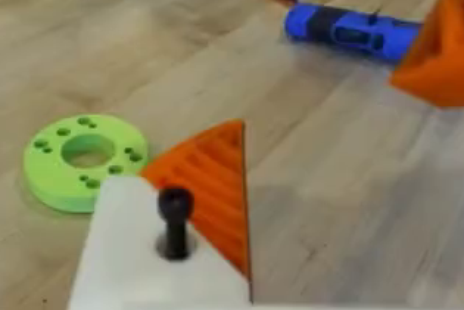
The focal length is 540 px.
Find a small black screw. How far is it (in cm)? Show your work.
Pixel: (174, 200)
Opposite edges: (175, 188), (175, 260)
Apparent size = 260 - 188 = 72 px
Physical size ≈ 1.8 cm
Depth = focal length * physical size / apparent size = 540 * 1.8 / 72 = 13.5 cm
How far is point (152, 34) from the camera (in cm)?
56.2
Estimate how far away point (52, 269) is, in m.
0.327
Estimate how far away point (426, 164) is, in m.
0.442
